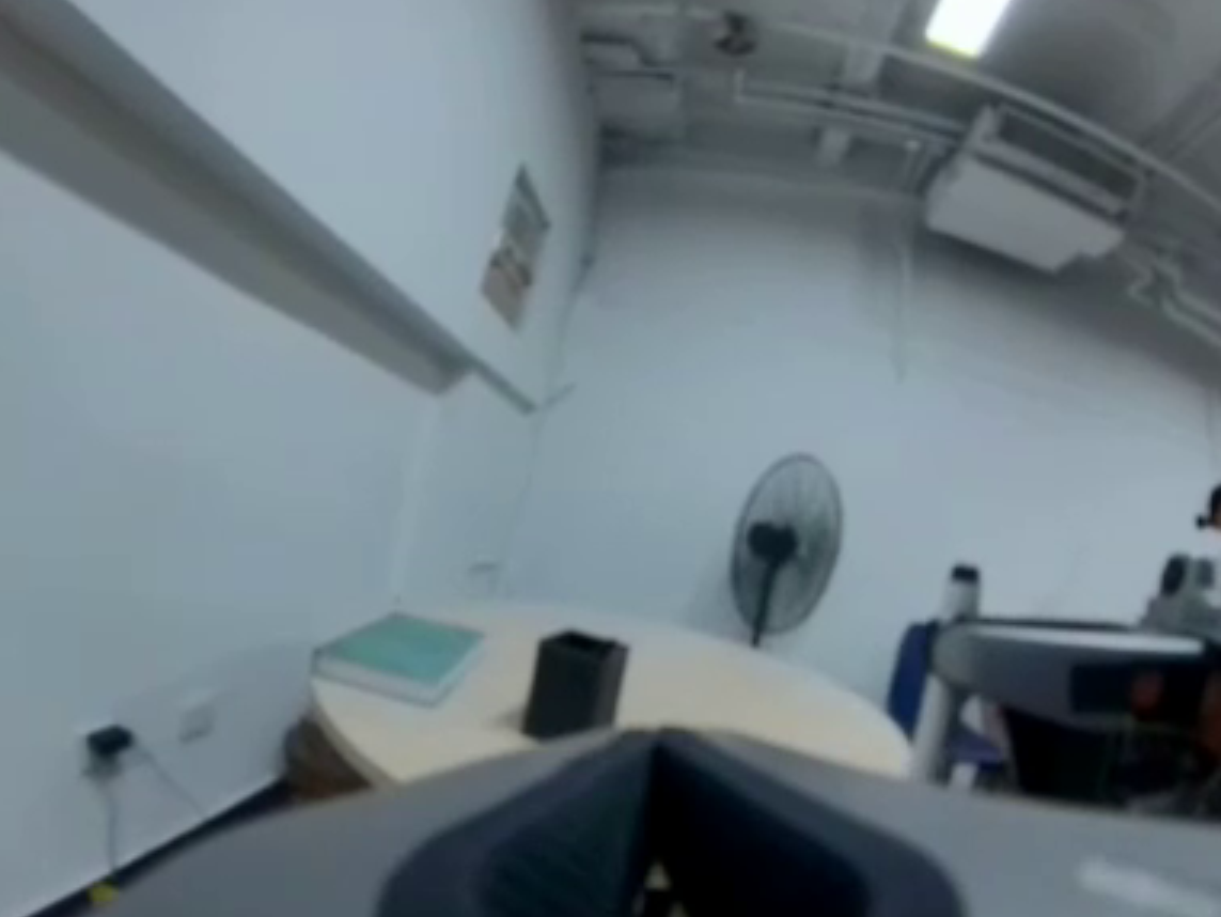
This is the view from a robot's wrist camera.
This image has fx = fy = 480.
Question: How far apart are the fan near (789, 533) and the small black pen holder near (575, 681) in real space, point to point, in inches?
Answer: 65.6

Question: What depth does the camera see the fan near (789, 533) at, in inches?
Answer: 79.8

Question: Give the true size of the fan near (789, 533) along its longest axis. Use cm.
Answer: 78.7

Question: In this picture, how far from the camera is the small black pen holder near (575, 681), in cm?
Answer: 51.0

